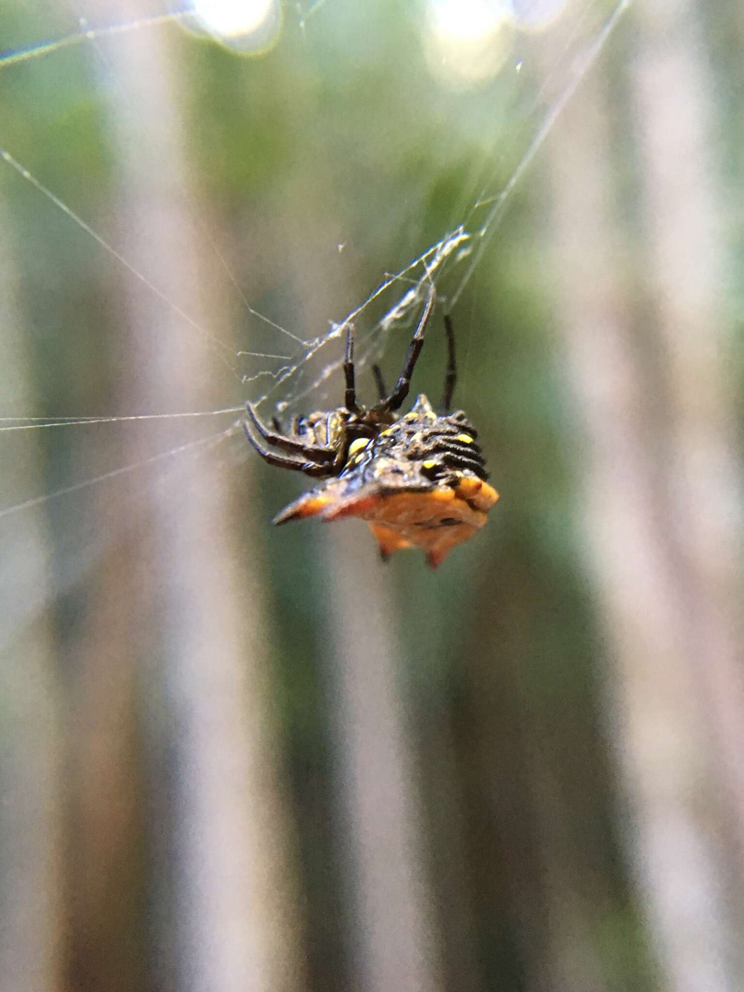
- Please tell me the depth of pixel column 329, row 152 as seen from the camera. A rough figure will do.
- The picture puts pixel column 329, row 152 at a depth of 0.04 m.
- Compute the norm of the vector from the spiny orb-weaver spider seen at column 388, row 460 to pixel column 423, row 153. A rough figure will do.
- In the real scene, the spiny orb-weaver spider seen at column 388, row 460 and pixel column 423, row 153 are separated by 0.02 m, point to point.
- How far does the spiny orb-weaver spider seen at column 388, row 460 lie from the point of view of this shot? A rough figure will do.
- From the look of it, the spiny orb-weaver spider seen at column 388, row 460 is 0.03 m from the camera.
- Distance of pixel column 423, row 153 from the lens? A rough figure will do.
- From the lens, pixel column 423, row 153 is about 0.04 m away.
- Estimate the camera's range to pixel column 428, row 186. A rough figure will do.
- Seen from the camera, pixel column 428, row 186 lies at a depth of 0.04 m.
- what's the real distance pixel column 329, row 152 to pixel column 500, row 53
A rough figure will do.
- distance from pixel column 329, row 152 to pixel column 500, row 53 is roughly 0.01 m
